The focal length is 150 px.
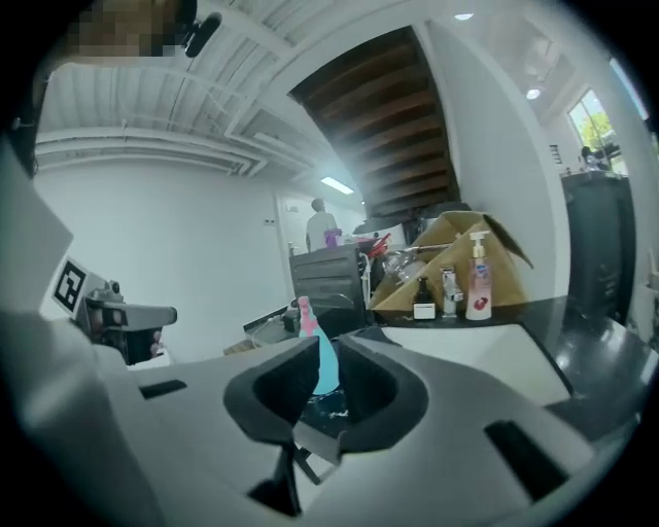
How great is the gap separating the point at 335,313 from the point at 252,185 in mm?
2197

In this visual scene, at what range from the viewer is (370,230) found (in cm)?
138.0

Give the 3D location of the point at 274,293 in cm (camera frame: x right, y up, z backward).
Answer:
(-81.1, -47.1, -217.8)

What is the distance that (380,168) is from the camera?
1.643 metres

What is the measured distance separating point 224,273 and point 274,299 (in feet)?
2.587

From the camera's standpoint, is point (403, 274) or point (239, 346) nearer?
point (403, 274)

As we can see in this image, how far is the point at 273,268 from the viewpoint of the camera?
2.203 meters

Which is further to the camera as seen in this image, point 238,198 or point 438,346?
point 238,198

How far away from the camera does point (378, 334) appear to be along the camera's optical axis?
43.9cm

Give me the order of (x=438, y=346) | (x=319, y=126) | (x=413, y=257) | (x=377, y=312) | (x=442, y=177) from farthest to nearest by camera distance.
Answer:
1. (x=442, y=177)
2. (x=319, y=126)
3. (x=413, y=257)
4. (x=377, y=312)
5. (x=438, y=346)

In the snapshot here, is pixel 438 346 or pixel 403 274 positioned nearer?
pixel 438 346

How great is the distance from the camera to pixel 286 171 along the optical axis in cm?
236.0

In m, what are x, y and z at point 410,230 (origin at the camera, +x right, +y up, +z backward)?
(1.116, 0.440, -2.003)

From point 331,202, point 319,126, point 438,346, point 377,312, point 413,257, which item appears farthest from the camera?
point 331,202

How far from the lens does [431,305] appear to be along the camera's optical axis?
1.357 feet

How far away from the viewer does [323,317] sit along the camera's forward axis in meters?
0.651

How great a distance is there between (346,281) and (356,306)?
0.141 metres

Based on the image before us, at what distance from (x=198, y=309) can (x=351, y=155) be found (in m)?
2.454

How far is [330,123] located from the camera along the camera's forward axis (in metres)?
1.312

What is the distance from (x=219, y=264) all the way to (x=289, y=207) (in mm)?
1446

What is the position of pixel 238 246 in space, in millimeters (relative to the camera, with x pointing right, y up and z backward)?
(-1170, 194, -1821)

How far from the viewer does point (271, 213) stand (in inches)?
88.04

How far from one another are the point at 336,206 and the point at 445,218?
9.934ft
